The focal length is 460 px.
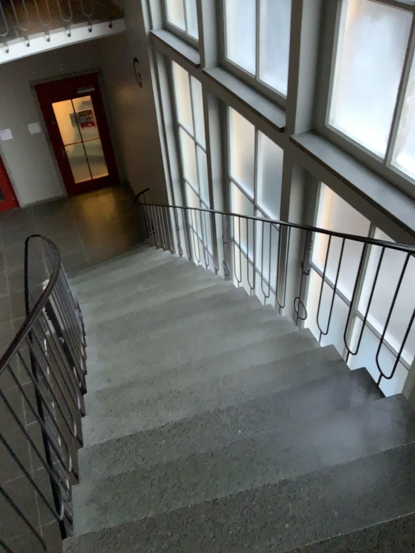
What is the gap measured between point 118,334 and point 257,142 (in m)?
2.43

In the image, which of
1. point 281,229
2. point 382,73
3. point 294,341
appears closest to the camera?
point 382,73

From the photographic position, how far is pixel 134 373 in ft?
10.4

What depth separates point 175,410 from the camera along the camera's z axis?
102 inches

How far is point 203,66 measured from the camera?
459 cm

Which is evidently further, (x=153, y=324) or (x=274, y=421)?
(x=153, y=324)

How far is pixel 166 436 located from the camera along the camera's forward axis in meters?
2.35

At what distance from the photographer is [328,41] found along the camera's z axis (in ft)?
9.45

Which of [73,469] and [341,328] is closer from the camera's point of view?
[73,469]

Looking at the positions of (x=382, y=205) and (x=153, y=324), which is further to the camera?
(x=153, y=324)

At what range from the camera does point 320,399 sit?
2.44 meters

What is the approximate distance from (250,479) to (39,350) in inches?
41.8

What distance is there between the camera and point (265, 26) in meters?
3.58

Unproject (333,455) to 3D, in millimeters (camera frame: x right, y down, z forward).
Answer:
(546, 801, 1993)

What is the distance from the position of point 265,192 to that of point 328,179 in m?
1.61

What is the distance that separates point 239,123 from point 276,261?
193cm

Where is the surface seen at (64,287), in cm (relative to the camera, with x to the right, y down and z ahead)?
(-97, 11, 315)

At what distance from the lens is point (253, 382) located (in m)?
2.76

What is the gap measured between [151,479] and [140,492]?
0.28 ft

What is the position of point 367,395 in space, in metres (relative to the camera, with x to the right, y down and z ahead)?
(0.84, 0.65, 2.40)

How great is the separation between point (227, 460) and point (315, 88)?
2.41 metres

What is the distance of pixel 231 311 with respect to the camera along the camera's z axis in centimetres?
410

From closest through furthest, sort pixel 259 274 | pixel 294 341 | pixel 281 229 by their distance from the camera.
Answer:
pixel 294 341 < pixel 281 229 < pixel 259 274
